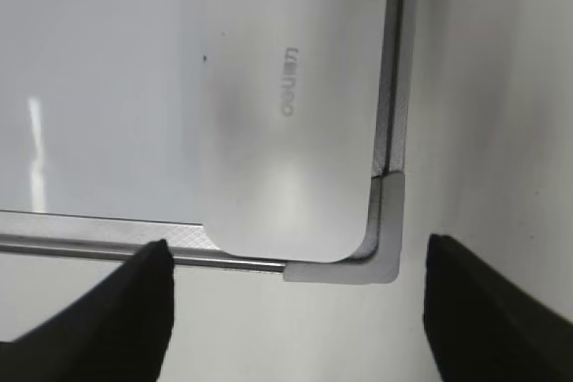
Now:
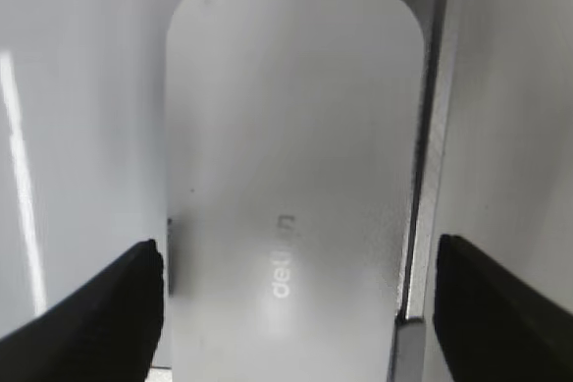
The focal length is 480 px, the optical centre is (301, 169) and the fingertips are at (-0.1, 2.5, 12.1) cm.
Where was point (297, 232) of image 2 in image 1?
[300, 62]
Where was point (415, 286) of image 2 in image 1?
[396, 142]
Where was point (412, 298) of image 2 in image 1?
[394, 152]
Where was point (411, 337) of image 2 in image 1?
[393, 183]
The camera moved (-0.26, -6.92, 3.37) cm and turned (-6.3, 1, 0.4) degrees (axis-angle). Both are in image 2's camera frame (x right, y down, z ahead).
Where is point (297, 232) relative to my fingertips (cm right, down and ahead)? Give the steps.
In image 1: (300, 62)
Lens distortion: small
With the camera's turn undone = (300, 62) rotated by (6.3, -1, -0.4) degrees = (290, 5)
Shift in y = 5 - 232 = -227 px
Pixels from centre = 5 - 169 = -164 px
Depth = (focal length * move down - pixels from centre * move ahead) / shift = (480 * (-6.92) - (-164) * 3.37) / (-227) = (-3321.6 - (-552.68)) / (-227) = -2768.92 / (-227) = 12.2 cm
Right of the camera = (x - centre x) * depth / focal length = (297 - 301) * 12.2 / 480 = -0.1 cm
Down from the camera = (y - centre y) * depth / focal length = (232 - 169) * 12.2 / 480 = 1.6 cm
From the fingertips = (right, down, depth) - fingertips = (-0.1, 1.6, 12.2) - (-0.1, 2.5, 12.1) = (0.0, -0.9, 0.1) cm
Between the fingers? yes
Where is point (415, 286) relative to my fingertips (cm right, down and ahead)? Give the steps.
In image 1: (396, 142)
Lens distortion: small
With the camera's turn undone = (396, 142) rotated by (6.3, -1, -0.4) degrees = (388, 88)
Shift in y = 88 - 286 = -198 px
Pixels from centre = 88 - 169 = -81 px
Depth = (focal length * move down - pixels from centre * move ahead) / shift = (480 * (-6.92) - (-81) * 3.37) / (-198) = (-3321.6 - (-272.97)) / (-198) = -3048.63 / (-198) = 15.4 cm
Right of the camera = (x - centre x) * depth / focal length = (415 - 301) * 15.4 / 480 = 3.7 cm
Down from the camera = (y - centre y) * depth / focal length = (286 - 169) * 15.4 / 480 = 3.8 cm
From the fingertips = (right, down, depth) - fingertips = (3.7, 3.8, 15.4) - (-0.1, 2.5, 12.1) = (3.8, 1.3, 3.3) cm
Between the fingers? no
